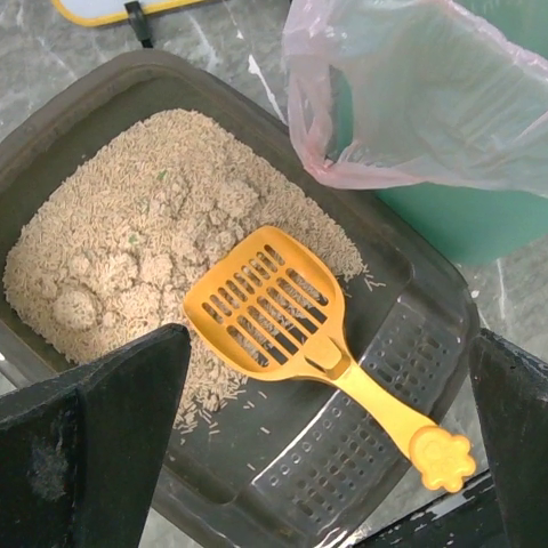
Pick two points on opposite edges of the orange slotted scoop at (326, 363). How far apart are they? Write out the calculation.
True size ~ 23.7 cm
Opposite edges: (223, 261), (454, 491)
Size in the image = sqrt((454 - 223)**2 + (491 - 261)**2) = 326 px
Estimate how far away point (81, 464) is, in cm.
9.0
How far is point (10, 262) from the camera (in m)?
0.384
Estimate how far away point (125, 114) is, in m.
0.392
